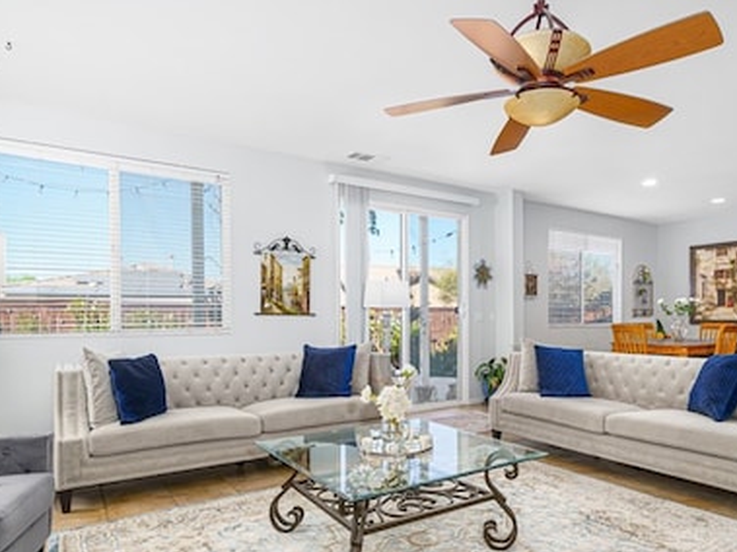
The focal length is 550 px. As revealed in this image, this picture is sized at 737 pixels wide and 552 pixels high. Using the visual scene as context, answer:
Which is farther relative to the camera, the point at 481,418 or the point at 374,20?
the point at 481,418

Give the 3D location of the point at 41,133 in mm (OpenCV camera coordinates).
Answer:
(-2473, -1073, 4567)

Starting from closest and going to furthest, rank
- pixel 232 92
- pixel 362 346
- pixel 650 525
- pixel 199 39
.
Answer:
1. pixel 650 525
2. pixel 199 39
3. pixel 232 92
4. pixel 362 346

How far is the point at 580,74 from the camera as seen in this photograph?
2421 mm

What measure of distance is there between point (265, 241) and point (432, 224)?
2154 millimetres

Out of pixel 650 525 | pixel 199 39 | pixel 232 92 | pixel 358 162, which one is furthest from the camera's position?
pixel 358 162

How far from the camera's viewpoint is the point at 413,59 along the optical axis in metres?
3.42

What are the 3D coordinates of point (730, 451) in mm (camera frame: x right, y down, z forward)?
(2050, 995, 2826)

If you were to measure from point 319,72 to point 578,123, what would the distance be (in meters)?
2.15

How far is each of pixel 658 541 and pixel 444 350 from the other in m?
4.17

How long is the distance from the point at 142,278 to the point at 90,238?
0.50 metres

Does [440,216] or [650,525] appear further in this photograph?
[440,216]

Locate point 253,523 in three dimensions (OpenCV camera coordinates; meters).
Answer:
(-0.61, 1.35, 2.94)

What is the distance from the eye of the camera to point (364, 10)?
2932 mm

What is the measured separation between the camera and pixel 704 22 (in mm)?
1959

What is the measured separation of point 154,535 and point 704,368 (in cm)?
346

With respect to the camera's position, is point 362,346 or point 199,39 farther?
point 362,346

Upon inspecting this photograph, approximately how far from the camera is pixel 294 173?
5619 mm

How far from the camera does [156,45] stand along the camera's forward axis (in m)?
3.42

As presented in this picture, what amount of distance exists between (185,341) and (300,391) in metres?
1.22

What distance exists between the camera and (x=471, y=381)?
6659 millimetres

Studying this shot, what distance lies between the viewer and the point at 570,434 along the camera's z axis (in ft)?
12.6

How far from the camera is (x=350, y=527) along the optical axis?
2198 mm
